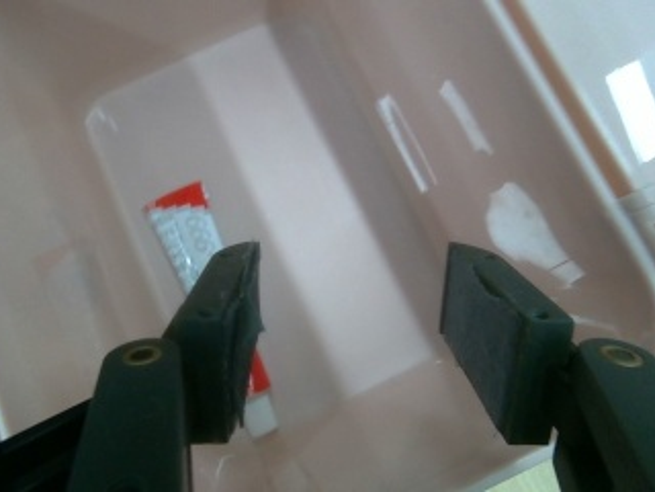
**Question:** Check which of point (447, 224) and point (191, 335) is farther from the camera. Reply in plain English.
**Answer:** Looks like point (447, 224).

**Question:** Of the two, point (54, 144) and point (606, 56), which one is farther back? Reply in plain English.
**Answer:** Point (606, 56) is deeper.

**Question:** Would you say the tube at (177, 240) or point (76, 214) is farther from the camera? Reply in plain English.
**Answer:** That would be the tube at (177, 240).

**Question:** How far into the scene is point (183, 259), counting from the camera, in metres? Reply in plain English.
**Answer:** Around 0.224 meters.

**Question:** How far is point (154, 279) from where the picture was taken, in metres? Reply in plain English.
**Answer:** 0.226 meters or so.

